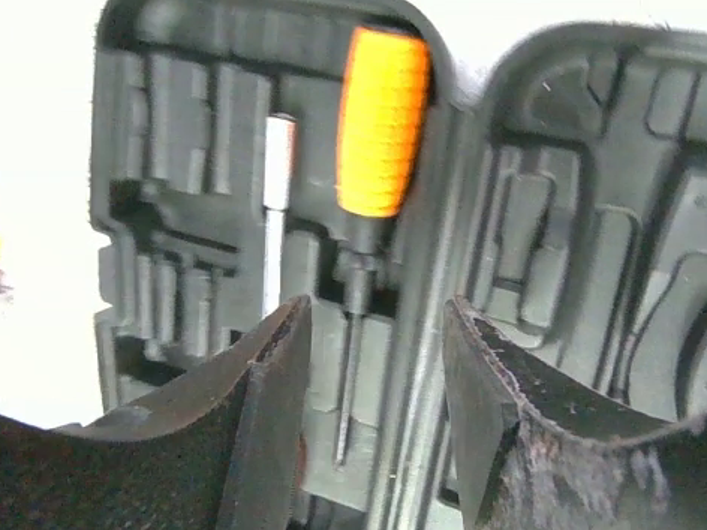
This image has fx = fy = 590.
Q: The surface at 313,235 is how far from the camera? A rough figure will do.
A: 22 centimeters
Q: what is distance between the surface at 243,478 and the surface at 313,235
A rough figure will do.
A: 15 centimeters
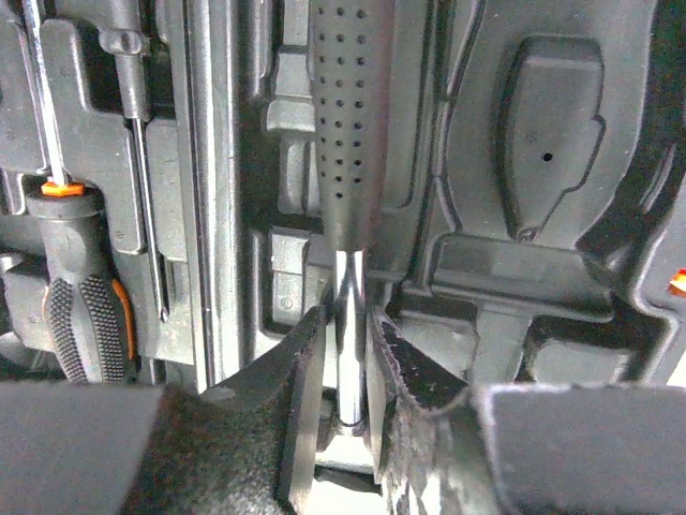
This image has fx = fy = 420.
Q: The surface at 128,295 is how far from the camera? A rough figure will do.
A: 18 centimeters
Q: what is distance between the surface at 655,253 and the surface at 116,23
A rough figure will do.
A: 17 centimeters
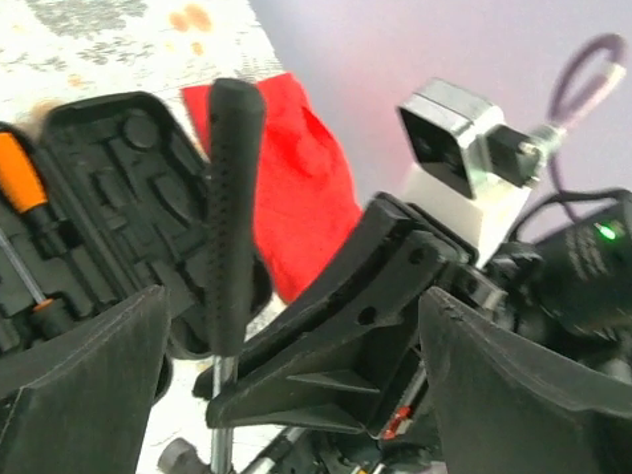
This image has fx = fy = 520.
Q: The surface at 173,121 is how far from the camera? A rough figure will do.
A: 52 centimeters
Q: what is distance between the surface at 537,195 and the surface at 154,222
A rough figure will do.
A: 49 centimeters
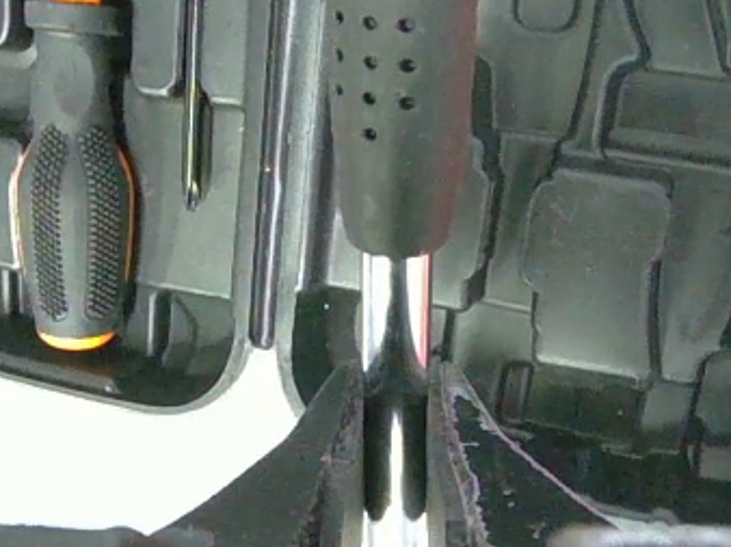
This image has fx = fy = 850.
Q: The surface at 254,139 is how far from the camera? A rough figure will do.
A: 22 centimeters
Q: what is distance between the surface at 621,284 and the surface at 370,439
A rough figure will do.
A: 9 centimeters
